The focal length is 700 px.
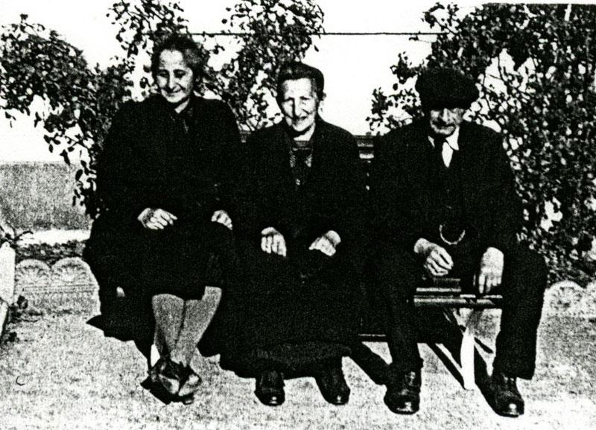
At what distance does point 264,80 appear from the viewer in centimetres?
492

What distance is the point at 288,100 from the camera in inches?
148

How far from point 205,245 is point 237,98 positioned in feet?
5.50

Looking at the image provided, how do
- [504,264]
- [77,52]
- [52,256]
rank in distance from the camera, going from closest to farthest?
[504,264] → [77,52] → [52,256]

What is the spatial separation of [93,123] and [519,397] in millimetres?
3227

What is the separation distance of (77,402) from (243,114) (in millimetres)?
2406

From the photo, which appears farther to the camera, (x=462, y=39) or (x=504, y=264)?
(x=462, y=39)

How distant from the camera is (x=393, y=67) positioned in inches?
200

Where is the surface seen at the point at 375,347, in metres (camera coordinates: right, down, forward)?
(0.46, 0.80, 4.19)

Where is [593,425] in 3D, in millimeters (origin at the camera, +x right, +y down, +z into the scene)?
(1383, 983, 3254)

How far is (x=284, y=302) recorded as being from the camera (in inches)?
139

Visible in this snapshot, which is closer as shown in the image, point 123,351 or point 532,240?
point 123,351

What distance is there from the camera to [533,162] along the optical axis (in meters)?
4.88

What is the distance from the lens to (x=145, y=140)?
3928 millimetres

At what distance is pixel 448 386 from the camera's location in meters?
3.66

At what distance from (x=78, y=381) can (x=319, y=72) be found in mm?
2071

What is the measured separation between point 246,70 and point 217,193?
131 cm

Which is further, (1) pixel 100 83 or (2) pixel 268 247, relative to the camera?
(1) pixel 100 83

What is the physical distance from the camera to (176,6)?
4746mm

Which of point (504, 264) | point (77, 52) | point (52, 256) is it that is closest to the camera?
point (504, 264)

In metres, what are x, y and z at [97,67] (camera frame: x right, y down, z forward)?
(-1.36, -1.00, 4.73)

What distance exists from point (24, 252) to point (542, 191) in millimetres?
4102

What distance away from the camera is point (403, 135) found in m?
3.81
